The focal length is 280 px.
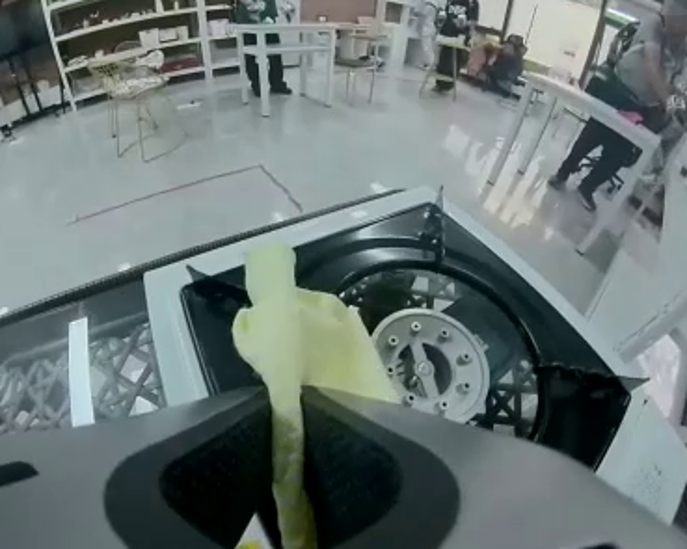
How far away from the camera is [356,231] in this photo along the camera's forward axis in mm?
206

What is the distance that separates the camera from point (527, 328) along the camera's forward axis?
6.60 inches

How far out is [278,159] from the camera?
68.07 inches

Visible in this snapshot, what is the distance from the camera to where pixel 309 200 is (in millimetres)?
1470

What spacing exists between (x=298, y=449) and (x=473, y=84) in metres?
5.819

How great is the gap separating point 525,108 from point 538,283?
6.209 feet

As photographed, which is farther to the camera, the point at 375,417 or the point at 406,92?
the point at 406,92

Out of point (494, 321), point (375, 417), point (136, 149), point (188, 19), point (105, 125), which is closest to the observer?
point (375, 417)

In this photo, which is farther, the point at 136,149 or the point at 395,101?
the point at 395,101

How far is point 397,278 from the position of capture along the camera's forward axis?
182 millimetres

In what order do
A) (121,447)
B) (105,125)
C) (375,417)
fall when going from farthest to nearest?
(105,125), (375,417), (121,447)

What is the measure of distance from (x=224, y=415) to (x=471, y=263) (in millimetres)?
186

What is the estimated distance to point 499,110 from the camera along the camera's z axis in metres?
3.315

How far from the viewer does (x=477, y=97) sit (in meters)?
3.592

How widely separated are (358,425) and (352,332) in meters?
0.051

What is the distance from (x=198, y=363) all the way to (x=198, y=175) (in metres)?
1.736

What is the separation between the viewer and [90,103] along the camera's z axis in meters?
2.422

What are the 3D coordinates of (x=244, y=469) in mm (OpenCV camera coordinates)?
(-30, 66, 80)

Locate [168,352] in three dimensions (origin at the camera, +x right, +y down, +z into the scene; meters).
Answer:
(-0.090, 0.043, 0.127)

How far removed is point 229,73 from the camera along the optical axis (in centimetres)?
335.3

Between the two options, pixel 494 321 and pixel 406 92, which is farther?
pixel 406 92

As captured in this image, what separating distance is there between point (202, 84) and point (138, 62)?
886 millimetres

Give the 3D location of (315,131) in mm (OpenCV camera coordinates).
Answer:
(-200, -1157, 2086)
